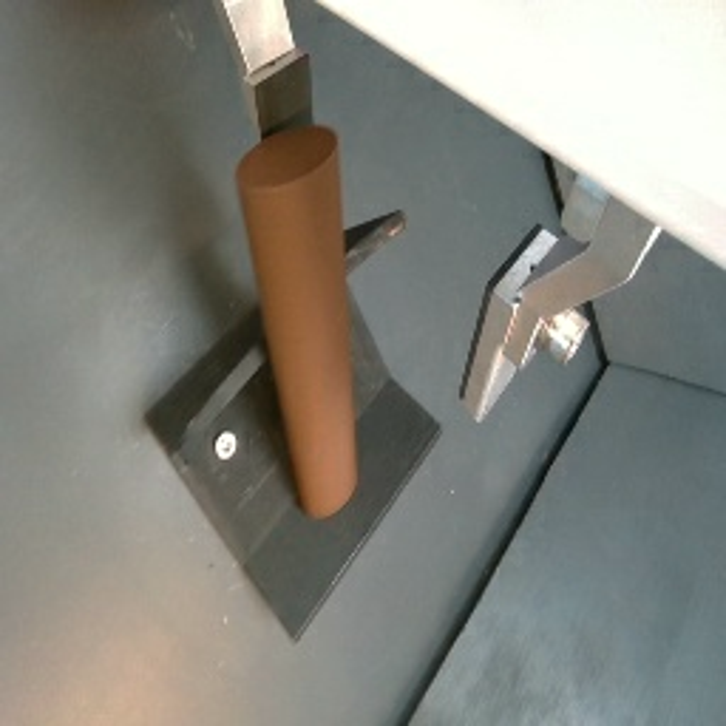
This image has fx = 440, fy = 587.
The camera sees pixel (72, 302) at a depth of 19.2 centimeters.
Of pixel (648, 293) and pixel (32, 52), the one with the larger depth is pixel (648, 293).
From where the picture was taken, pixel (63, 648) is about 19.4 centimeters away.
